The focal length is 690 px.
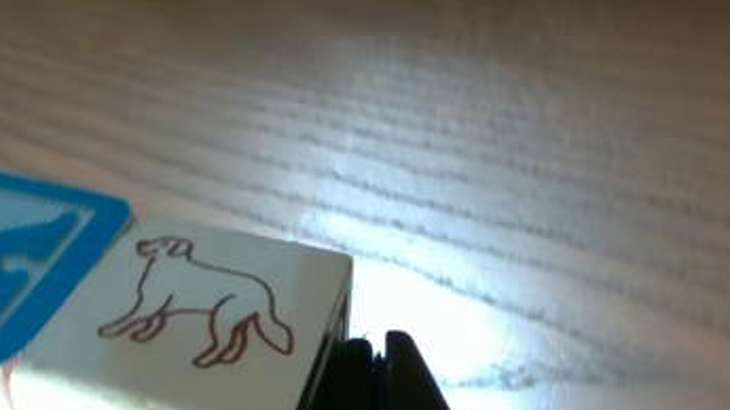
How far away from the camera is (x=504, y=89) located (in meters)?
0.167

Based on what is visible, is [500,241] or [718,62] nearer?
[718,62]

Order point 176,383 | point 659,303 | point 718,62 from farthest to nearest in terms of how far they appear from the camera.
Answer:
point 659,303 → point 718,62 → point 176,383

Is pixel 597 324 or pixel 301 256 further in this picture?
pixel 597 324

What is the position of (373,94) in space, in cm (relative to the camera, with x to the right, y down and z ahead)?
(0.2, -2.9, 17.7)

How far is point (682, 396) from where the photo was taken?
18.0 cm

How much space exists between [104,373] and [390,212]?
113mm

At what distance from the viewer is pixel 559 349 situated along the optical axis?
18.5cm

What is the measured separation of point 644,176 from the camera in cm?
16.4

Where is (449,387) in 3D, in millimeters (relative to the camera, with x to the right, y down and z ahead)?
(24, 51, 198)

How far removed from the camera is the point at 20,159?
215mm

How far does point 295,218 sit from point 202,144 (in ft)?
0.112

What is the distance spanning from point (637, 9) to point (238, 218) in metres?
0.119

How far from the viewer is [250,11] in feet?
0.586

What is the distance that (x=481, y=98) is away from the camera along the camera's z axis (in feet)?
0.555

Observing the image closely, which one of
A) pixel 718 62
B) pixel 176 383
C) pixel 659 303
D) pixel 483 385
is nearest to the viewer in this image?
pixel 176 383

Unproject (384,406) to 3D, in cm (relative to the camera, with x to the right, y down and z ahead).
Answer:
(0.2, 2.2, 7.8)

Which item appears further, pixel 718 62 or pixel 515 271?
pixel 515 271

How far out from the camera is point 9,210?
0.326 ft

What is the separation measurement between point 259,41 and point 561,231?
0.093 metres

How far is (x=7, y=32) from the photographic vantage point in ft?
0.663
